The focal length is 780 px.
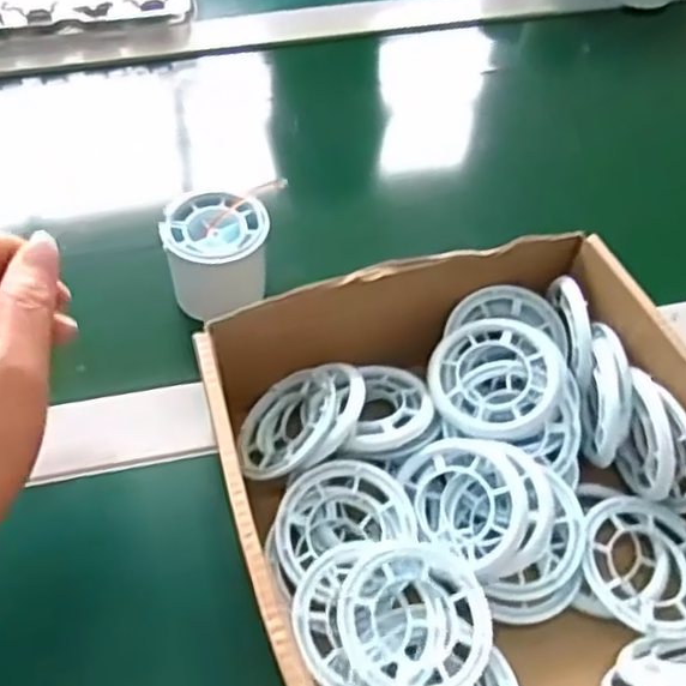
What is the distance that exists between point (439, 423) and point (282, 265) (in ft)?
2.869

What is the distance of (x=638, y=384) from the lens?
34.2 centimetres

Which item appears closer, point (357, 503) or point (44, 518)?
point (357, 503)

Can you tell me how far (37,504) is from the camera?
386 mm

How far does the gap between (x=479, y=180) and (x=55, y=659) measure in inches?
34.52

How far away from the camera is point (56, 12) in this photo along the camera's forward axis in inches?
21.88

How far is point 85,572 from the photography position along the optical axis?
39.5 centimetres

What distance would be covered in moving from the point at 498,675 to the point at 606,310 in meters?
0.165

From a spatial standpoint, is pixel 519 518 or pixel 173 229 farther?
pixel 173 229

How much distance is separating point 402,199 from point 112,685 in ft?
2.861

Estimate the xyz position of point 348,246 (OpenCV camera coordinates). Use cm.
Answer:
(0.7, -14.9, 119.3)

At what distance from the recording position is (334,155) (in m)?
1.125

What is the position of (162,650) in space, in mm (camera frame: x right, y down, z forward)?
(-95, 161, 408)

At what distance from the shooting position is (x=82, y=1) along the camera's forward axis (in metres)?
0.564

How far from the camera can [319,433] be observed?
33.7 cm

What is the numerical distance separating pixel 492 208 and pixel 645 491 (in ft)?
2.632

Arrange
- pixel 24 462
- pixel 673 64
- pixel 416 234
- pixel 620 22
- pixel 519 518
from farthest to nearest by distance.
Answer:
pixel 416 234 → pixel 673 64 → pixel 620 22 → pixel 519 518 → pixel 24 462

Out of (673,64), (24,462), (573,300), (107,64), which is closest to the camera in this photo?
(24,462)

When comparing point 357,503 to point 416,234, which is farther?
point 416,234

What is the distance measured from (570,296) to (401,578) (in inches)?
5.90

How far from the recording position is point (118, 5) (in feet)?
1.860

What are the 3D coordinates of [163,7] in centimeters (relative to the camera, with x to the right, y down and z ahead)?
(-13.7, -25.6, 57.4)

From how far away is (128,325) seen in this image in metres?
0.418
